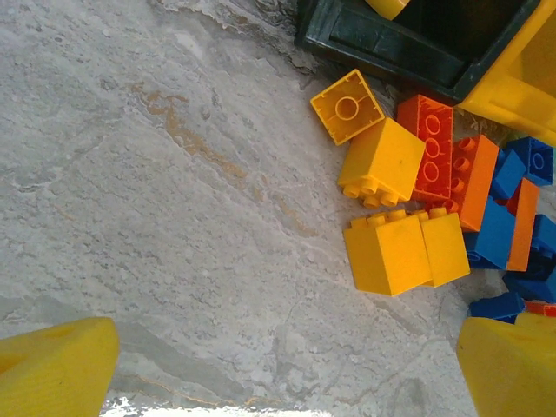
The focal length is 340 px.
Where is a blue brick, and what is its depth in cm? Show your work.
Location: (487, 245)
Opposite edges: (482, 268), (494, 201)
Span in pixels = √((494 - 482)² + (268 - 201)²) = 68 px
Real span ≈ 4.6 cm
Depth = focal length × real span / span in pixels = 340 × 4.6 / 68 = 23.0 cm
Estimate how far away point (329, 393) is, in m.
0.195
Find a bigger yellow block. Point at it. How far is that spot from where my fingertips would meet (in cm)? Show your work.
Where the fingertips would meet: at (287, 337), depth ≈ 9.3 cm
Bigger yellow block: at (385, 154), depth ≈ 18.9 cm
Ahead = object depth - fingertip depth = 18.9 - 9.3 = 9.6 cm
Right of the fingertips ≈ 5.6 cm
Down from the fingertips ≈ -6.5 cm
Distance = √(ahead² + right² + down²) = √(9.6² + 5.6² + (-6.5)²) = 12.9 cm
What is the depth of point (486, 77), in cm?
21.0
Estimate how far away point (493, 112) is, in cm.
23.3
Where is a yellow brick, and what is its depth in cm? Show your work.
Location: (443, 234)
Opposite edges: (439, 209), (448, 281)
Span in pixels = √((448 - 439)² + (281 - 209)²) = 73 px
Real span ≈ 4.3 cm
Depth = focal length × real span / span in pixels = 340 × 4.3 / 73 = 20.0 cm
